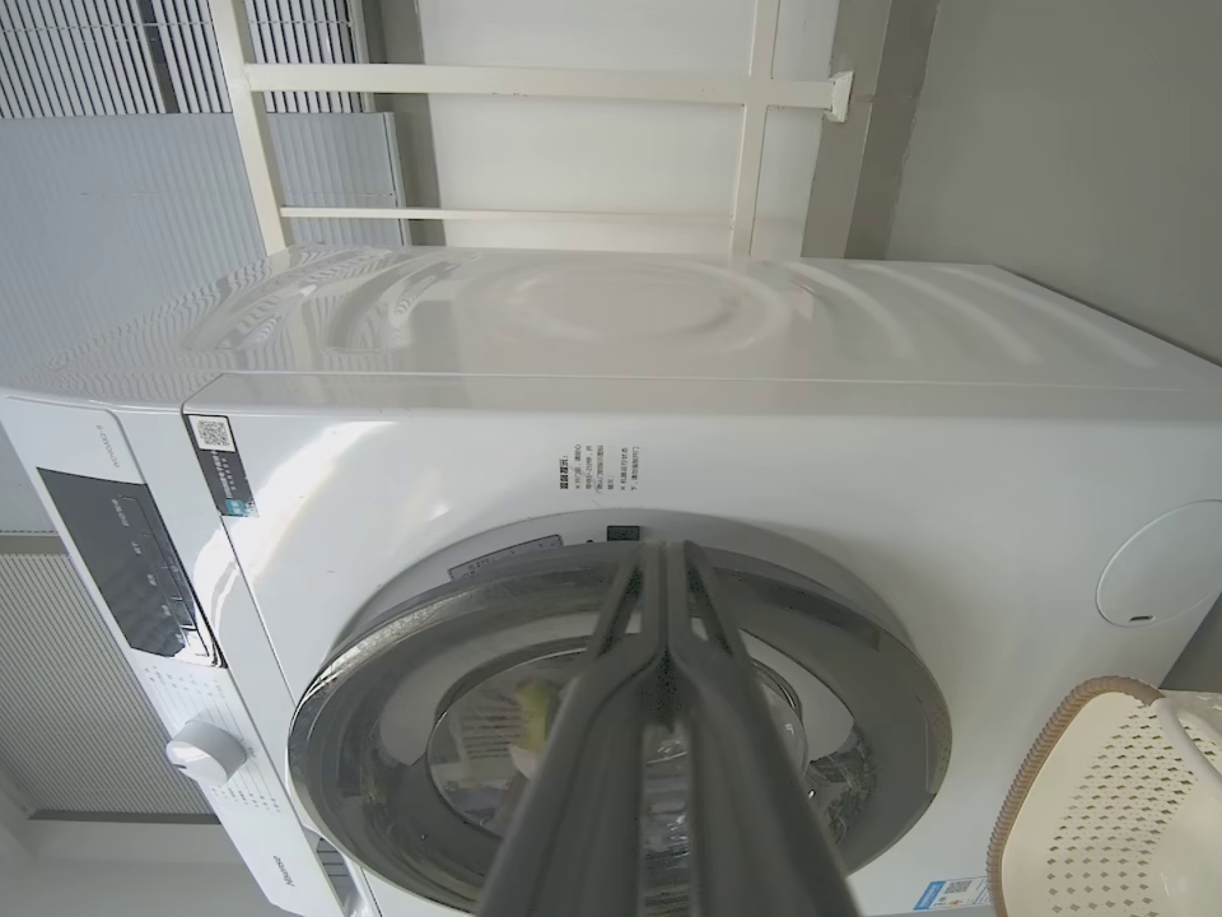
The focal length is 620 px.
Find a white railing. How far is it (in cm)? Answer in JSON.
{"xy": [763, 93], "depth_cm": 89.9}
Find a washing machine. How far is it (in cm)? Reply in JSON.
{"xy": [360, 460], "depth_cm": 34.5}
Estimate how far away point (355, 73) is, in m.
0.855
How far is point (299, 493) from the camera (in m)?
0.353
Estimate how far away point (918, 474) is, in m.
0.343
